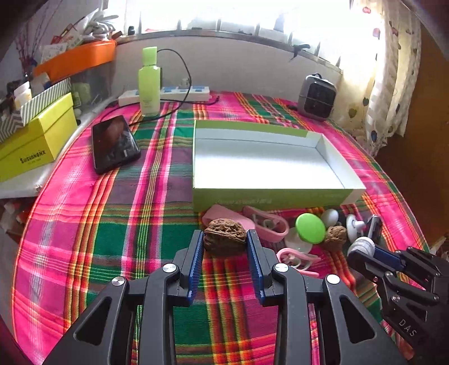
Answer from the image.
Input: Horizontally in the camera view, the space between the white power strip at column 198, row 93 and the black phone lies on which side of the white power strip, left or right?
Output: left
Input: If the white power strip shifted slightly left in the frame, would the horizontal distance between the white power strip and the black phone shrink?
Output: yes
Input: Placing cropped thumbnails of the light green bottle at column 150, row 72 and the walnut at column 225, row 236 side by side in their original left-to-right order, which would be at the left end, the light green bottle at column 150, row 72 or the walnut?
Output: the light green bottle
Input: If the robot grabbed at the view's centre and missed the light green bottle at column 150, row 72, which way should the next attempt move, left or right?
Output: left
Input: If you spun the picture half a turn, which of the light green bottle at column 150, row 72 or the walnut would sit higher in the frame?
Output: the walnut
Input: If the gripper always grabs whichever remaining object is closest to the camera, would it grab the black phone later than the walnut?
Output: yes
